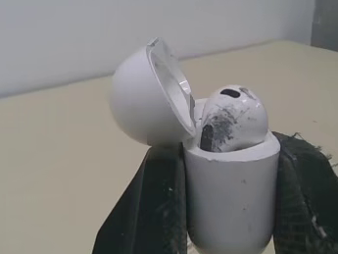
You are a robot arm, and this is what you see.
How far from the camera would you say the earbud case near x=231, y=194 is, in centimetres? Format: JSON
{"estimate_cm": 8}

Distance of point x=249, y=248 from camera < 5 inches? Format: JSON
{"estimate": true}

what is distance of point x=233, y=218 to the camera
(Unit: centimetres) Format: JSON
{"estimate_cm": 8}

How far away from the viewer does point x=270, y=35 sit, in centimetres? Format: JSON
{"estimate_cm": 86}

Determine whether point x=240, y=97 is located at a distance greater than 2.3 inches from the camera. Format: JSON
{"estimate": true}

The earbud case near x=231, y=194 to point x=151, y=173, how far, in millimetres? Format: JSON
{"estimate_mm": 17}

